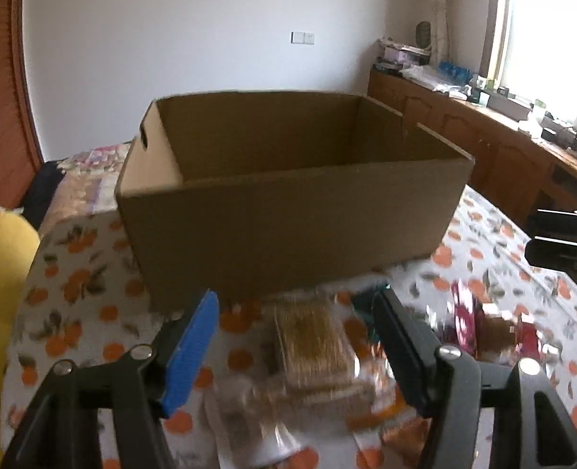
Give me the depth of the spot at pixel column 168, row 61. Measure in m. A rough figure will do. 1.50 m
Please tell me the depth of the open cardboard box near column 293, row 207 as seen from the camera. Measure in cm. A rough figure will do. 20 cm
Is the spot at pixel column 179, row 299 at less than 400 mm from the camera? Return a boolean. true
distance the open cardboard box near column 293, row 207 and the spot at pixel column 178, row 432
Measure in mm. 177 mm
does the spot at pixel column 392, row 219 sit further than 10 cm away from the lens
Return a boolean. true
